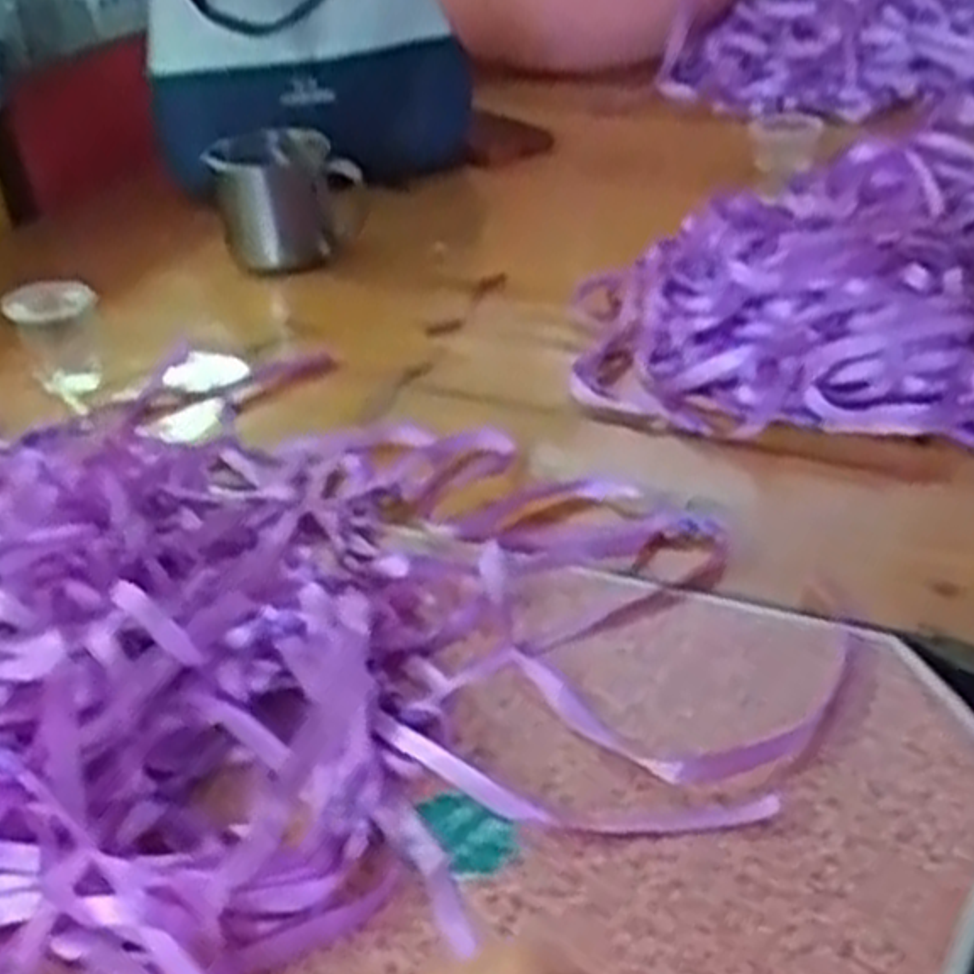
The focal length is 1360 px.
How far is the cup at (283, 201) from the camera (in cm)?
100.9
